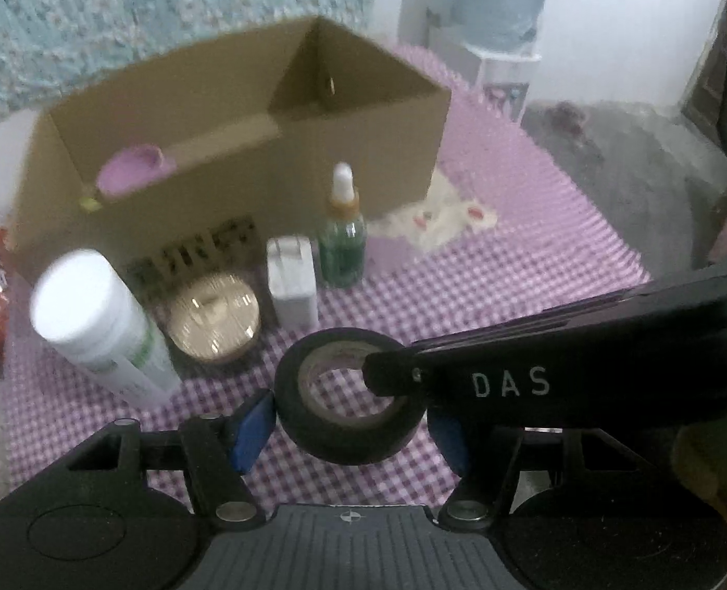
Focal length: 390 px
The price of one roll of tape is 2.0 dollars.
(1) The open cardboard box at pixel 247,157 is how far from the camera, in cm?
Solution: 21.2 cm
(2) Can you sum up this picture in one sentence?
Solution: A black gripper is at a roll of black tape on a checkered tablecloth, with an open cardboard box and several small items nearby.
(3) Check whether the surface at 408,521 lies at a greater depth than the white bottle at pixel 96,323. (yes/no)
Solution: No
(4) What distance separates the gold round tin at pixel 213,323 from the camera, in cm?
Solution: 22.1 cm
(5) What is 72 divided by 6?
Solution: 72 divided by 6 is 12.
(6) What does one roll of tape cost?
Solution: One roll of tape costs 2.0 dollars.
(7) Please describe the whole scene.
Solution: A table covered with a purple and white checkered cloth holds an open cardboard box, a white bottle, a round gold container, a small white block-like item and a dropper bottle. A black gripper reaches in from the bottom of the view with a roll of black tape between its fingers. Behind the table are a pale wall and a grey floor.
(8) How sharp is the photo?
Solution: The photo is rather soft and grainy, with blurry details.
